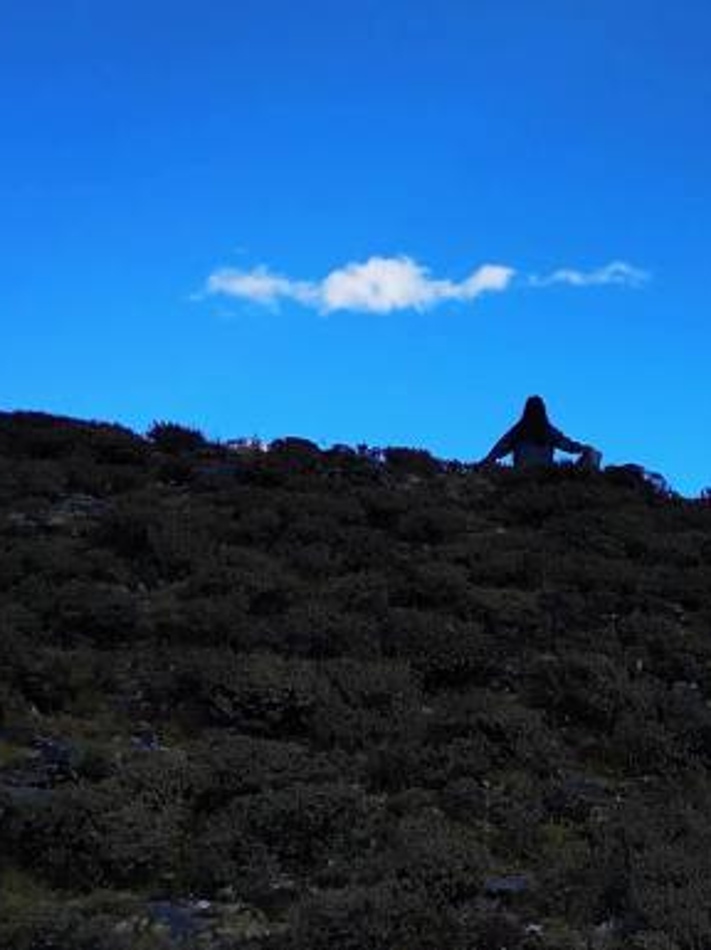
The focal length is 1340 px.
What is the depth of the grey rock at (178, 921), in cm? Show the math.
Endpoints: (148, 914), (200, 914)
Actual size ≈ 31.3 cm
Apparent size = 200 − 148 = 52 px
Distance from the camera = focal length × actual size / apparent size = 1340 × 31.3 / 52 = 806.6 cm
